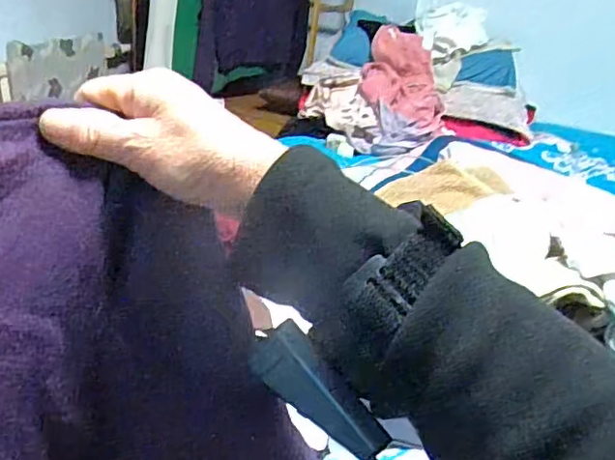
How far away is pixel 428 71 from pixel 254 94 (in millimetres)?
667

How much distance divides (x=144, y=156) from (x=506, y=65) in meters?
1.72

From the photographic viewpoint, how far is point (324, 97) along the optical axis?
71.01 inches

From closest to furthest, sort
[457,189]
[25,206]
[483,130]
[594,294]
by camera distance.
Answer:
[25,206] → [594,294] → [457,189] → [483,130]

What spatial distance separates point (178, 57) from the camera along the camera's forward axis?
215.5 cm

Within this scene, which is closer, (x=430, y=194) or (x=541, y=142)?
(x=430, y=194)

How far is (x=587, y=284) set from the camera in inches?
26.30

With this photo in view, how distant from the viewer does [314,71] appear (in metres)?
1.90

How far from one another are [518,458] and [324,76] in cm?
172.9

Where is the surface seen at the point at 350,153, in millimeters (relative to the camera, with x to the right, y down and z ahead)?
(115, -206, 1611)

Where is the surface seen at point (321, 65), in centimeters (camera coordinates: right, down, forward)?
(4.5, -52.6, 191.6)

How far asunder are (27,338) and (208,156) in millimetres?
124

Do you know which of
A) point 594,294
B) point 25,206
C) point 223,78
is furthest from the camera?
point 223,78

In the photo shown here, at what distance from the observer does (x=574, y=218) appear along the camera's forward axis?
80.6 centimetres

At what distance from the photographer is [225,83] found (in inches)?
86.61

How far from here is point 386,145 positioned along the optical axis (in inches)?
62.92

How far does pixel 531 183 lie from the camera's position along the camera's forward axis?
3.946 ft

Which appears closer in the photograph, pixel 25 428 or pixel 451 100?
pixel 25 428

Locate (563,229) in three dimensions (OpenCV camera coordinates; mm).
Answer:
(335, -1, 786)

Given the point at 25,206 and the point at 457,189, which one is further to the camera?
the point at 457,189

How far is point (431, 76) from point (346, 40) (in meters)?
0.30

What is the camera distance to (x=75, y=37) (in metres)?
1.97

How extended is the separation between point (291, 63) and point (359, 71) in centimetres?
37.7
